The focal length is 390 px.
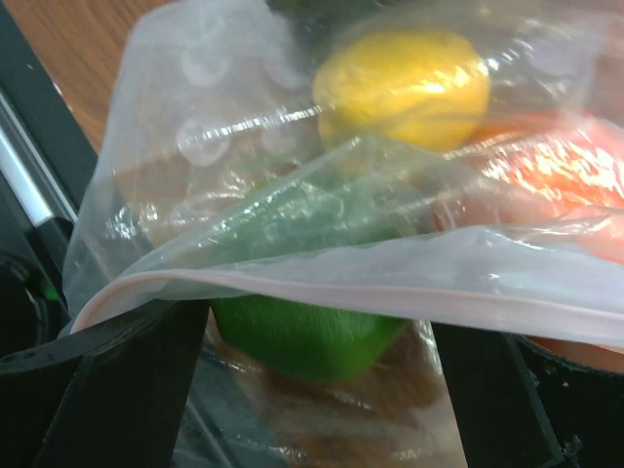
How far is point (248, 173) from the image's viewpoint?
0.173 meters

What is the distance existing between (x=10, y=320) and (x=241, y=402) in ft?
0.314

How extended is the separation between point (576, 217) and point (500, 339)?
102 mm

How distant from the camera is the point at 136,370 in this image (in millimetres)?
91

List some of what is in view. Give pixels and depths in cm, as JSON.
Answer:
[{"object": "fake food", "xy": [402, 89], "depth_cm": 15.5}, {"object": "zip-top bag", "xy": [195, 146], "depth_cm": 17.5}]

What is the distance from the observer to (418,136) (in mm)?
161

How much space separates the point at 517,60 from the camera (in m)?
0.173

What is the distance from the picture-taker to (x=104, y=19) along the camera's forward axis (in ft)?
0.626

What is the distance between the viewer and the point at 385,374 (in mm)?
161

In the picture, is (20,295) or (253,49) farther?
(253,49)

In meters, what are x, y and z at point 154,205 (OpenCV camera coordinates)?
(-0.075, -0.016, 0.172)

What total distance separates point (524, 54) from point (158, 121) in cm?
17.3

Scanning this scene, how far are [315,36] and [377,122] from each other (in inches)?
2.16

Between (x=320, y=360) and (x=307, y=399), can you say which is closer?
(x=320, y=360)

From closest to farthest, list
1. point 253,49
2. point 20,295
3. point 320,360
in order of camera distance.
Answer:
point 320,360, point 20,295, point 253,49

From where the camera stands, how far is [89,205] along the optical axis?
0.177 m

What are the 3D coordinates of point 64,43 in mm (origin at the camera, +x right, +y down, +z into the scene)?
(-128, -99, 190)

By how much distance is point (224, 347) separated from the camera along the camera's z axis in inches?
6.50
